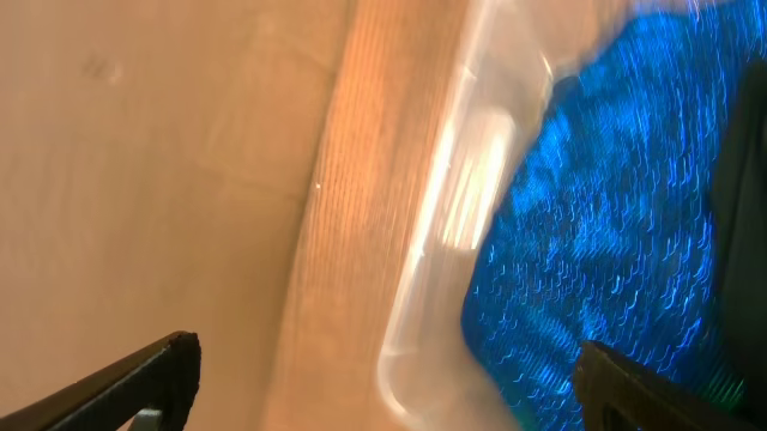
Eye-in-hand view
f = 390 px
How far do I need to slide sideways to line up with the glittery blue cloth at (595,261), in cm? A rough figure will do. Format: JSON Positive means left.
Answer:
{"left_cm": -10}
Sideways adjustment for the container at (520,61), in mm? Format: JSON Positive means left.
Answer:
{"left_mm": -84}
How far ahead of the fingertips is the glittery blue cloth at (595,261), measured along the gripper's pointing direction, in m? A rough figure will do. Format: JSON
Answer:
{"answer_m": 0.08}
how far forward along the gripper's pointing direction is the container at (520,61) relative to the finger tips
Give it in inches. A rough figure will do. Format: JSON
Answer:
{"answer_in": 7}
